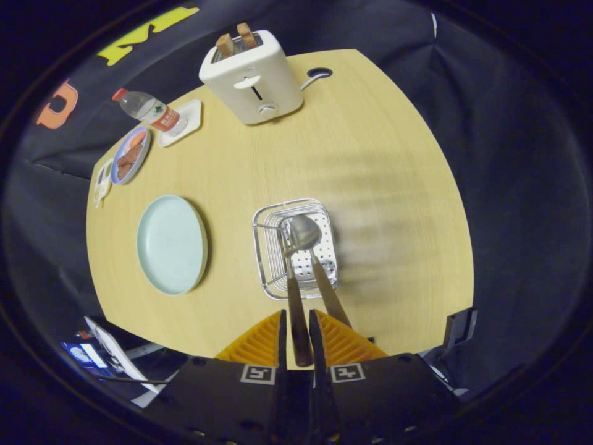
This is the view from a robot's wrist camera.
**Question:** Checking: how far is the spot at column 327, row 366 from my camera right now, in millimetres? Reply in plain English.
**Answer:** The spot at column 327, row 366 sits 66 mm from the camera.

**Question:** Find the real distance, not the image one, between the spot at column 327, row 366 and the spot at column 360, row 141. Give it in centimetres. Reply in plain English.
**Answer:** The segment joining the spot at column 327, row 366 and the spot at column 360, row 141 has a length of 32.5 cm.

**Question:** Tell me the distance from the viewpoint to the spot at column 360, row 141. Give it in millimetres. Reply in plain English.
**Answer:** The z-distance from the camera to the spot at column 360, row 141 is 284 mm.

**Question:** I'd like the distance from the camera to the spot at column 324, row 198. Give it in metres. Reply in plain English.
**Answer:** The distance between the lens and the spot at column 324, row 198 is 0.283 m.

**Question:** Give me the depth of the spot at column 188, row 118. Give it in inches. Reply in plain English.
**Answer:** Along the camera's viewing axis, the spot at column 188, row 118 is 14.7 in out.

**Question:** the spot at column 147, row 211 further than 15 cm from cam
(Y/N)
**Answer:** Y

